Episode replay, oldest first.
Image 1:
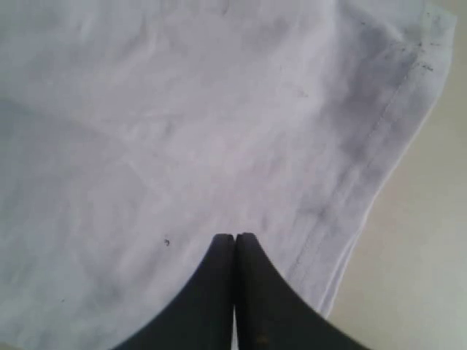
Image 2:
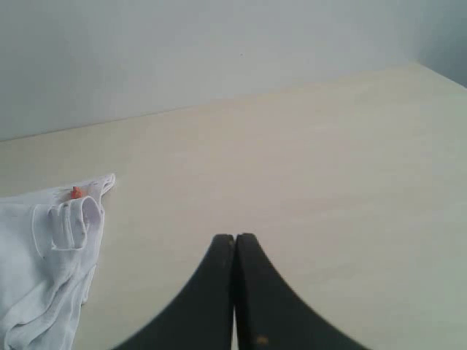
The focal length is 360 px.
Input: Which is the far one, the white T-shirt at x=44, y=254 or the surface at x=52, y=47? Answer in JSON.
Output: {"result": "surface at x=52, y=47"}
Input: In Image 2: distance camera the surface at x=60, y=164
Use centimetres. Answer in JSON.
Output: {"result_cm": 56.3}
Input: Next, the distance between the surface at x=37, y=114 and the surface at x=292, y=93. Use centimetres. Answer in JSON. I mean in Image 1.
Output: {"result_cm": 13.0}
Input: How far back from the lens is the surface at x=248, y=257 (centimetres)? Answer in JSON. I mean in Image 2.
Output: {"result_cm": 9.8}
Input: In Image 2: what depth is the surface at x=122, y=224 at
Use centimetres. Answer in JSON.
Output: {"result_cm": 42.0}
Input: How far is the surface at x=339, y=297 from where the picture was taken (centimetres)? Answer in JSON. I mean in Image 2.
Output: {"result_cm": 30.1}
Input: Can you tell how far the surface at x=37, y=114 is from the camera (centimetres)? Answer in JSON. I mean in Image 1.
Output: {"result_cm": 17.3}
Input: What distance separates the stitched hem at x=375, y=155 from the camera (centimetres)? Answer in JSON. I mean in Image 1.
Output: {"result_cm": 20.7}
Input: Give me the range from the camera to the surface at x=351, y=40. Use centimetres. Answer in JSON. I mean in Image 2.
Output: {"result_cm": 63.8}
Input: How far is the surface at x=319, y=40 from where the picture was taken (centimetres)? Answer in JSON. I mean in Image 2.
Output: {"result_cm": 62.9}
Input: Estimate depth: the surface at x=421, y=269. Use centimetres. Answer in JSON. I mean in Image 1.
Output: {"result_cm": 21.3}
